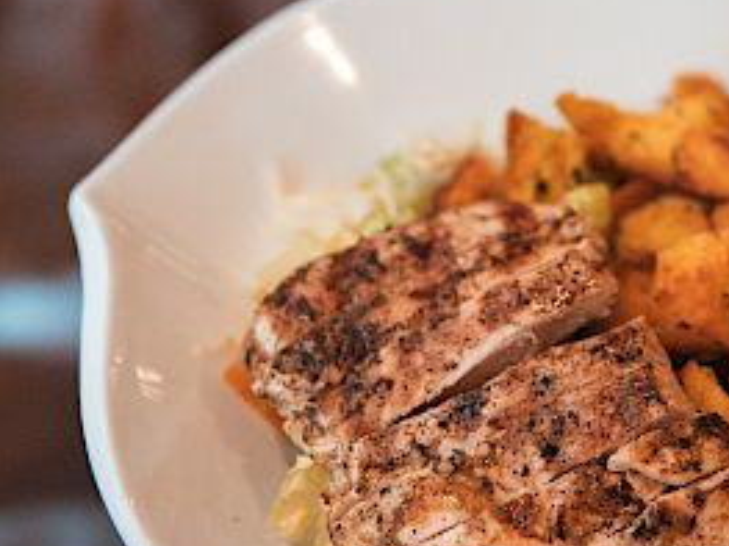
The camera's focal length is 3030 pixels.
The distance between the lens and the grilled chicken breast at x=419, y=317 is 0.61 meters.
